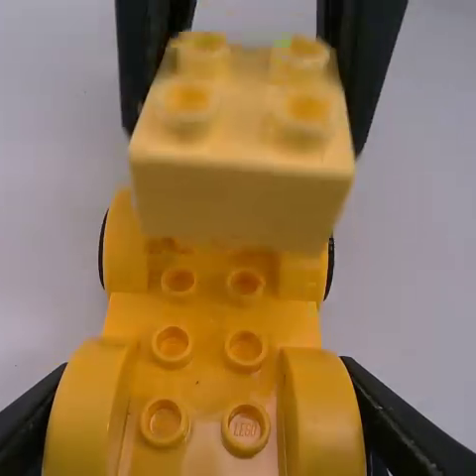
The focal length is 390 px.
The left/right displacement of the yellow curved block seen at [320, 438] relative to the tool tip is 0.8 in to the right.
